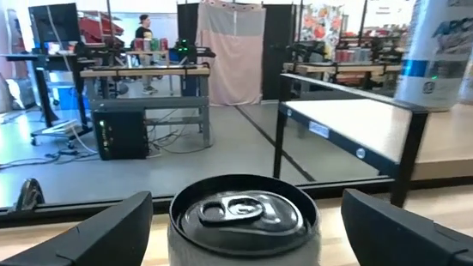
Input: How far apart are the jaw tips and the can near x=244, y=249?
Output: ~0.022 metres
